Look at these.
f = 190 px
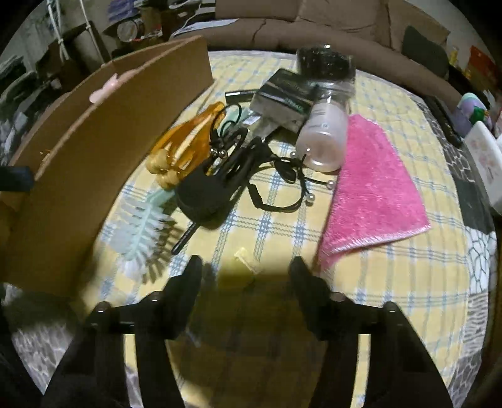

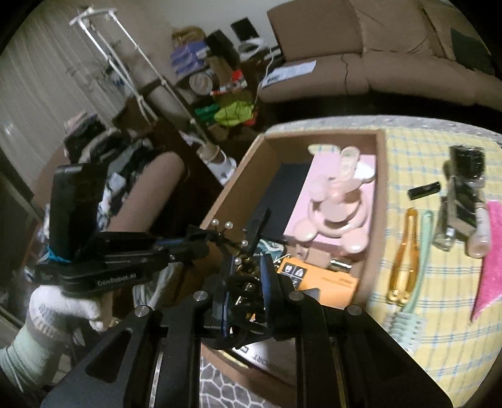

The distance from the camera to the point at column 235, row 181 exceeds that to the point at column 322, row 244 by 8.3cm.
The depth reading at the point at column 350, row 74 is 63.9cm.
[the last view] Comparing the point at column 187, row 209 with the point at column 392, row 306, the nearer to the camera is the point at column 392, row 306.
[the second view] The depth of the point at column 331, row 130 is 28.0cm.
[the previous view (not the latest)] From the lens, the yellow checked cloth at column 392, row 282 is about 11.8cm away.
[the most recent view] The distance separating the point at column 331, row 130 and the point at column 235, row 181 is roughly 18.3cm.
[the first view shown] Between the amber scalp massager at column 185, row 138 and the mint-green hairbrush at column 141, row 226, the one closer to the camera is the mint-green hairbrush.
